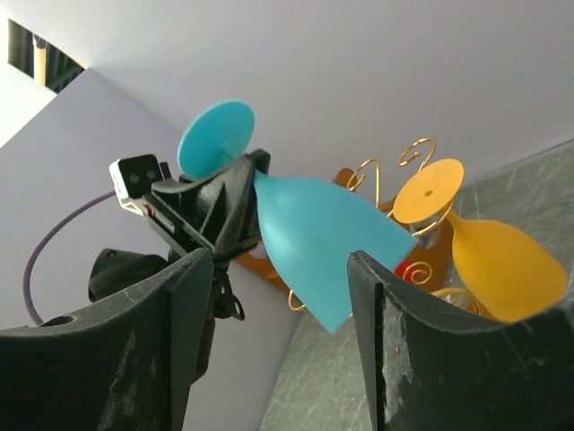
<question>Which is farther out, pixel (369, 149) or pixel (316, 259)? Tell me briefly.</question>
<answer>I'd go with pixel (369, 149).</answer>
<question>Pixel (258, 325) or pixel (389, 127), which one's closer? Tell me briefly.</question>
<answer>Pixel (389, 127).</answer>
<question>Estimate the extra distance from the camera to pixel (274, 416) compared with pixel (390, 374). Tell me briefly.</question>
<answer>Looks like 78.3 cm.</answer>
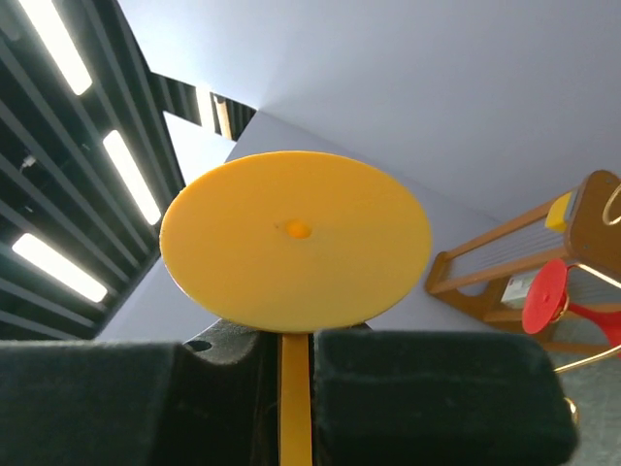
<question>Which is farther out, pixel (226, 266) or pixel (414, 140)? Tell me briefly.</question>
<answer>I'd go with pixel (414, 140).</answer>
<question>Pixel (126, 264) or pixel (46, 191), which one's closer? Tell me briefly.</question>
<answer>Pixel (46, 191).</answer>
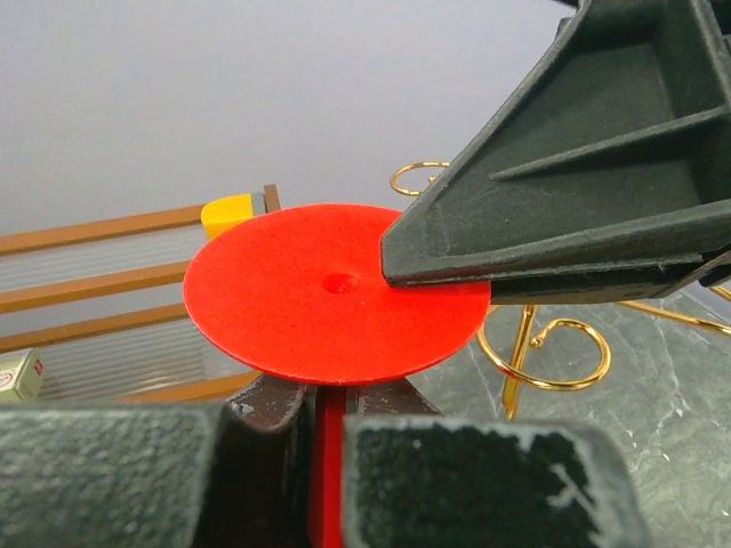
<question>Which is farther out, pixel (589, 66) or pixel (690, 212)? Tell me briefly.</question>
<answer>I'd go with pixel (589, 66).</answer>
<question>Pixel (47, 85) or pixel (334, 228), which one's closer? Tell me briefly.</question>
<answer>Pixel (334, 228).</answer>
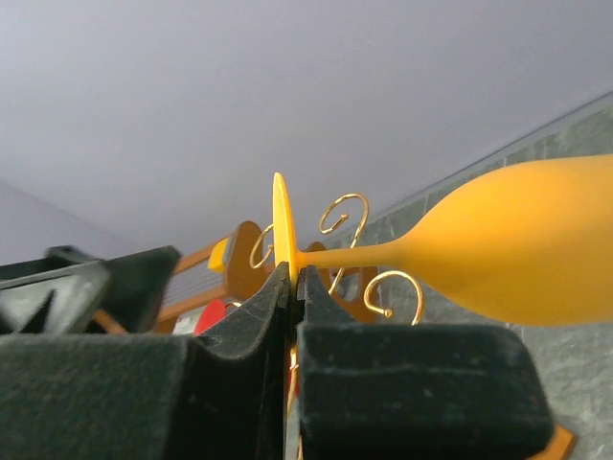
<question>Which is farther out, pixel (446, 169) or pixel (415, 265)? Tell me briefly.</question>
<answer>I'd go with pixel (446, 169).</answer>
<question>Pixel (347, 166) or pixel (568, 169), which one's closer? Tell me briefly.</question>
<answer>Pixel (568, 169).</answer>
